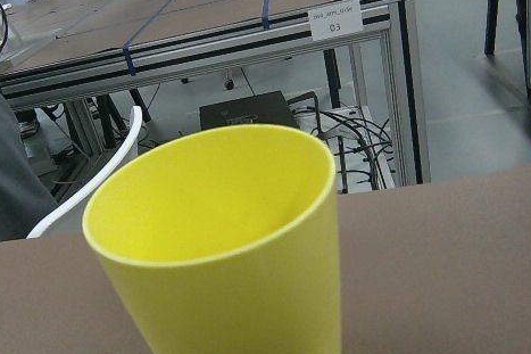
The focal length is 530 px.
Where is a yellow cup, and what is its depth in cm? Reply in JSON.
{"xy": [225, 254], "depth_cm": 13.0}
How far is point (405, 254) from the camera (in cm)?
23.9
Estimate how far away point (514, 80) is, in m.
2.299
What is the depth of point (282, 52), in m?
0.880
